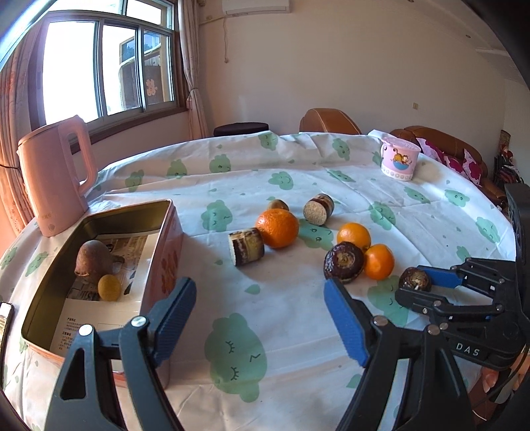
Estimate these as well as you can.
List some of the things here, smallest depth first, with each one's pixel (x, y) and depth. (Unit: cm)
small yellow fruit: [109, 286], 14.9 cm
brown root vegetable: [94, 260], 15.6 cm
orange fruit: [379, 261], 16.1 cm
brown root vegetable: [344, 262], 17.0 cm
orange fruit: [355, 233], 18.9 cm
orange fruit: [278, 228], 20.1 cm
brown root vegetable: [275, 203], 25.5 cm
brown leather chair: [323, 120], 124.6 cm
brown leather sofa: [323, 120], 124.6 cm

